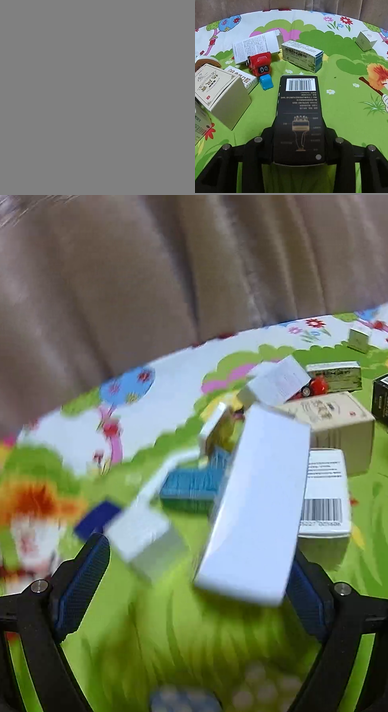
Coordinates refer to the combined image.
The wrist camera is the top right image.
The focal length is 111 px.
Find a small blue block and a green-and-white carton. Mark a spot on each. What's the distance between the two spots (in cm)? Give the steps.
Small blue block: pixel (266, 82), depth: about 15.5 cm
Green-and-white carton: pixel (303, 55), depth: about 16.7 cm
Offset across the image: about 6.9 cm
Depth offset = 16.7 - 15.5 = 1.2 cm
Straight-line distance = sqrt(offset across the image^2 + depth offset^2) = sqrt(6.9^2 + 1.2^2) = 7.0 cm
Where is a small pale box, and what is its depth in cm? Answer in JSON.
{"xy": [365, 41], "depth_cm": 22.6}
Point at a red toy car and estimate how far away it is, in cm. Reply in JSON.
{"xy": [260, 64], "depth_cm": 14.7}
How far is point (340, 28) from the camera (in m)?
0.271
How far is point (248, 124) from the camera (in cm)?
12.2
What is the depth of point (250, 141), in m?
0.071
